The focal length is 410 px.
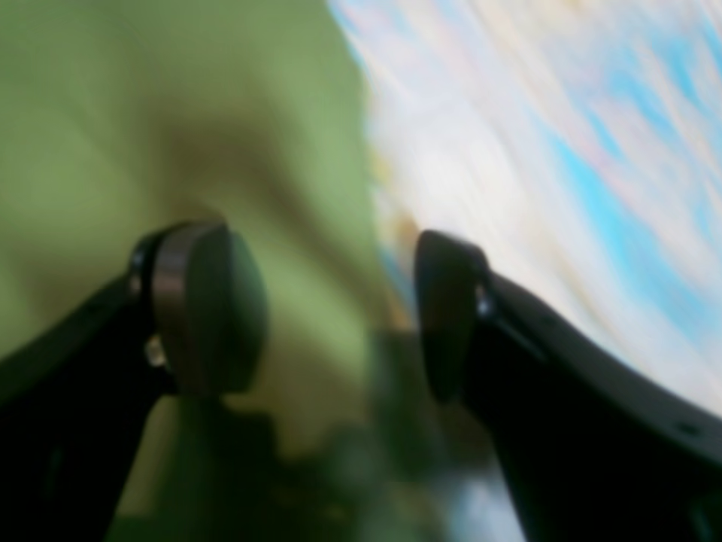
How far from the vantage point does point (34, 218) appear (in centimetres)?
10.8

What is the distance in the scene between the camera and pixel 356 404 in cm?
11.4

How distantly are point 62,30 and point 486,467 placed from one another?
7.51 inches

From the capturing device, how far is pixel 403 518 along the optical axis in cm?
12.0

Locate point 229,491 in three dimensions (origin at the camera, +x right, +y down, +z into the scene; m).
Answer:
(-0.034, 0.056, 0.102)

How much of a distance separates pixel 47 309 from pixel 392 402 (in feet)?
0.32

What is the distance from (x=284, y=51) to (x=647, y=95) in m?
0.12

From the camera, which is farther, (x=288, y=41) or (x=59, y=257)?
(x=288, y=41)

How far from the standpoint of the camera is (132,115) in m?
0.11

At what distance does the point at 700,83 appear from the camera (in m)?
0.14

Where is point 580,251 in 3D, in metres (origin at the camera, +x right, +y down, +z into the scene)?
(0.066, -0.006, 0.132)

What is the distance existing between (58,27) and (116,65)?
2.6 centimetres

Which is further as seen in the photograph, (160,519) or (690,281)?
(690,281)

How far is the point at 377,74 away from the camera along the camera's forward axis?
5.19 inches

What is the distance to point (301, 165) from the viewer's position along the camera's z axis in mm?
122

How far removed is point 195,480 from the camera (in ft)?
0.33

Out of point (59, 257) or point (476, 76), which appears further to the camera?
point (476, 76)

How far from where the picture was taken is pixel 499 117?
134 mm

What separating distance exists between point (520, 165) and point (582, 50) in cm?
4.3

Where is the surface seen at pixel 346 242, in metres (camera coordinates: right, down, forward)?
(-0.004, -0.008, 0.116)

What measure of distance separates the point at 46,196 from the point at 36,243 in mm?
14
